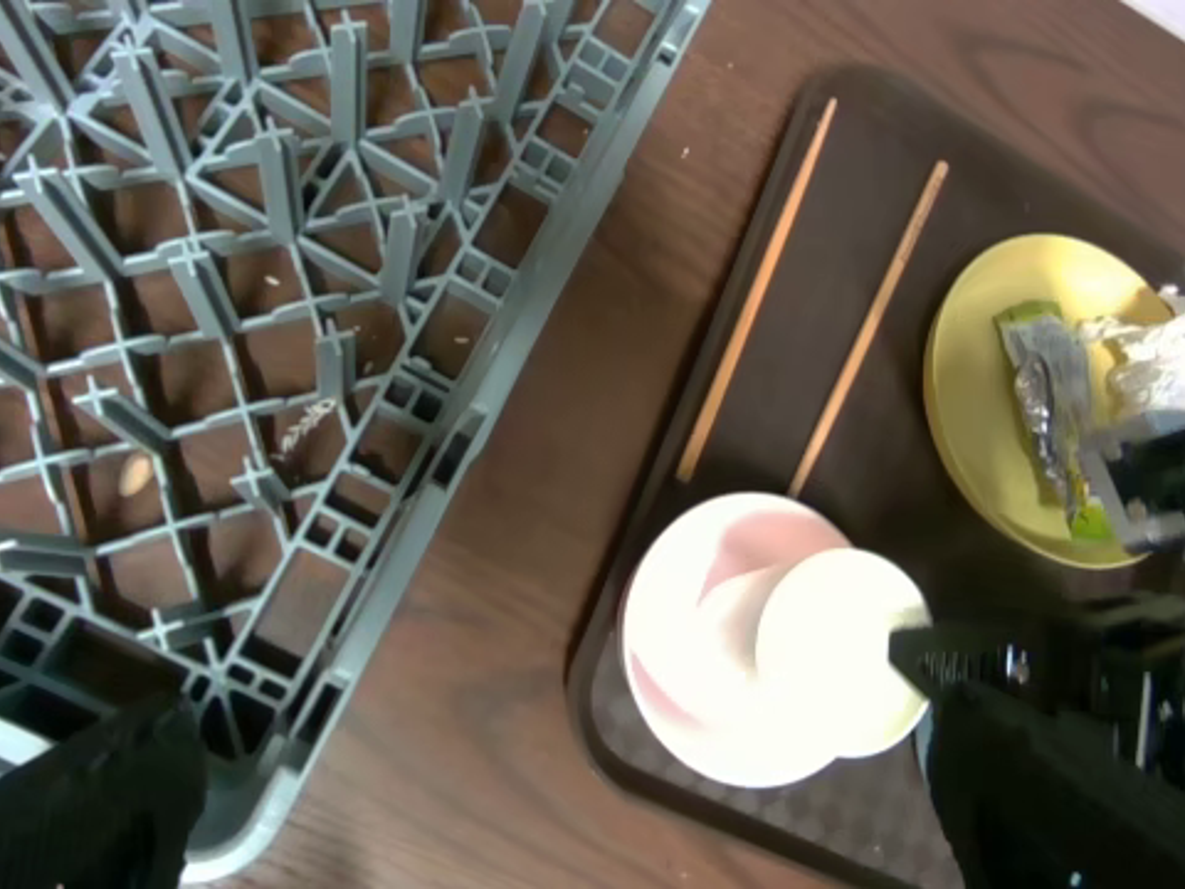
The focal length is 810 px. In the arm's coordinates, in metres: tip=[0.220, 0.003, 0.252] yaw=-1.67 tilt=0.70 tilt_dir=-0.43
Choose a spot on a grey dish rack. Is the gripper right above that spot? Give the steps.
Grey dish rack: at (161, 225)
Where the gripper would land: (387, 637)
Error right in the image: about -0.106 m
Error up in the image: about 0.173 m
Image right, in the arm's axes = (cos(yaw), sin(yaw)) = (cos(-1.67), sin(-1.67)) = (-0.099, -0.995)
Image up, in the arm's axes = (-sin(yaw), cos(yaw)) = (0.995, -0.099)
Move = error right * image right + error up * image up = -0.106 * (-0.099, -0.995) + 0.173 * (0.995, -0.099) = (0.183, 0.088) m
Goal = tip + move = (0.220, 0.003) + (0.183, 0.088) = (0.403, 0.091) m
Length of the move = sqrt(0.183^2 + 0.088^2) = 0.203 m
Lined up (within 0.02 m)? 0.203 >= 0.02, so no
